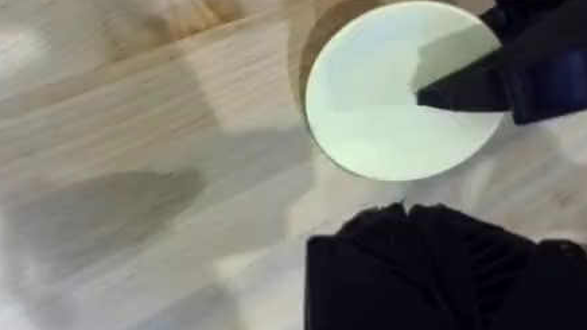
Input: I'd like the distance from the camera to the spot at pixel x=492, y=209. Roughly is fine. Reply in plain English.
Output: Looking through the camera, the spot at pixel x=492, y=209 is about 0.40 m away.
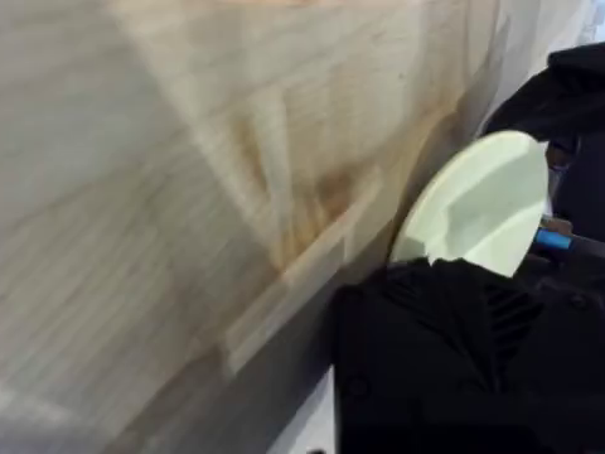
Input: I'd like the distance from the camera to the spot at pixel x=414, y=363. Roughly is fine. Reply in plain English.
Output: Looking through the camera, the spot at pixel x=414, y=363 is about 0.13 m away.
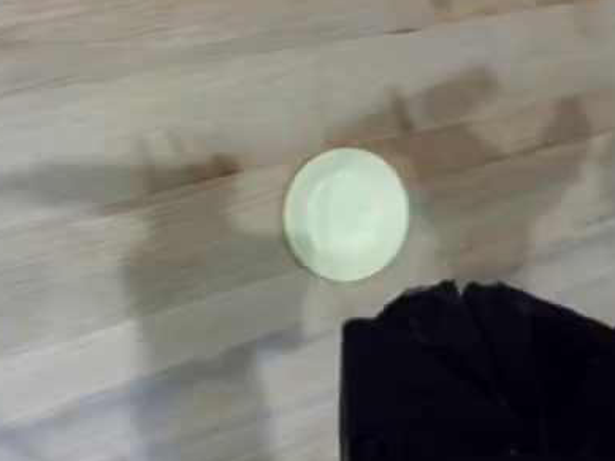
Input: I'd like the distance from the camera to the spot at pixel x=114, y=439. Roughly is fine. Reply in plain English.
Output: Looking through the camera, the spot at pixel x=114, y=439 is about 0.45 m away.
